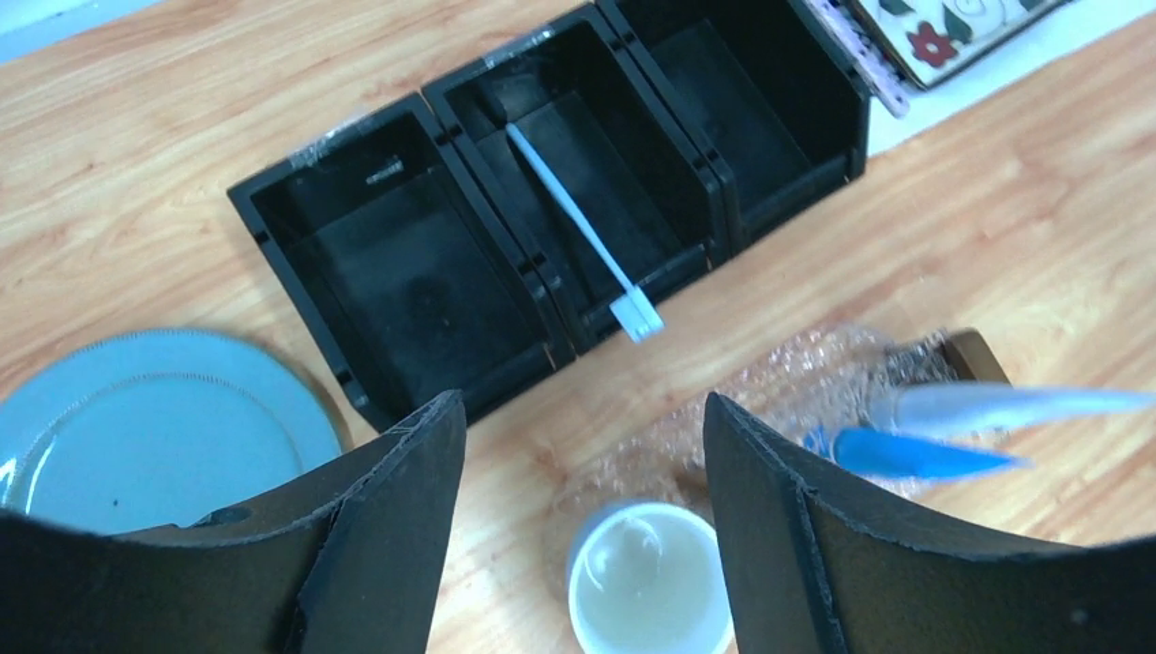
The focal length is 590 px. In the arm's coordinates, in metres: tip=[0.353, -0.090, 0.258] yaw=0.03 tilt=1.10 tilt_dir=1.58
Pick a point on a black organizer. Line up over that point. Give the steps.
Black organizer: at (451, 286)
Where the gripper would land: (561, 434)
Gap right in the picture: about -0.076 m
Gap up in the picture: about 0.097 m
Picture right, in the arm's axes = (cos(yaw), sin(yaw)) = (cos(0.03), sin(0.03)) = (1.000, 0.030)
Picture up, in the arm's axes = (-sin(yaw), cos(yaw)) = (-0.030, 1.000)
Move = gap right * picture right + gap up * picture up = -0.076 * (1.000, 0.030) + 0.097 * (-0.030, 1.000) = (-0.079, 0.095) m
Target = tip + move = (0.353, -0.090) + (-0.079, 0.095) = (0.274, 0.005) m
Distance to move = sqrt((-0.079)^2 + 0.095^2) = 0.124 m
Lined up to begin with (within 0.02 m)? 0.124 >= 0.02, so no
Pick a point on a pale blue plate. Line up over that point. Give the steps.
Pale blue plate: at (166, 423)
Where the gripper would land: (561, 434)
Gap right in the picture: about -0.244 m
Gap up in the picture: about 0.002 m
Picture right, in the arm's axes = (cos(yaw), sin(yaw)) = (cos(0.03), sin(0.03)) = (1.000, 0.030)
Picture up, in the arm's axes = (-sin(yaw), cos(yaw)) = (-0.030, 1.000)
Move = gap right * picture right + gap up * picture up = -0.244 * (1.000, 0.030) + 0.002 * (-0.030, 1.000) = (-0.244, -0.005) m
Target = tip + move = (0.353, -0.090) + (-0.244, -0.005) = (0.109, -0.095) m
Distance to move = sqrt((-0.244)^2 + (-0.005)^2) = 0.244 m
Lined up to begin with (within 0.02 m)? 0.244 >= 0.02, so no
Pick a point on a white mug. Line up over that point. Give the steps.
White mug: at (648, 600)
Where the gripper would land: (561, 434)
Gap right in the picture: about 0.053 m
Gap up in the picture: about -0.097 m
Picture right, in the arm's axes = (cos(yaw), sin(yaw)) = (cos(0.03), sin(0.03)) = (1.000, 0.030)
Picture up, in the arm's axes = (-sin(yaw), cos(yaw)) = (-0.030, 1.000)
Move = gap right * picture right + gap up * picture up = 0.053 * (1.000, 0.030) + (-0.097) * (-0.030, 1.000) = (0.056, -0.095) m
Target = tip + move = (0.353, -0.090) + (0.056, -0.095) = (0.409, -0.185) m
Distance to move = sqrt(0.056^2 + (-0.095)^2) = 0.110 m
Lined up to begin with (within 0.02 m)? 0.110 >= 0.02, so no
